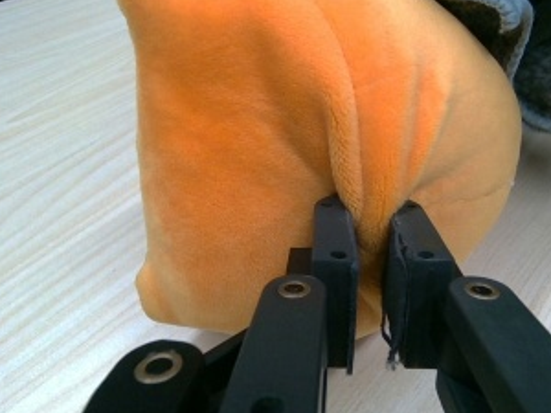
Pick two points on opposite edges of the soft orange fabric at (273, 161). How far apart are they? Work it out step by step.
Actual size ≈ 10.7 cm
Edges: (140, 161), (515, 161)
Size in pixels = 515 − 140 = 375 px
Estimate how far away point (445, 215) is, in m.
0.118
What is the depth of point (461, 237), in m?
0.128
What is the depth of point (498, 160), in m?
0.116
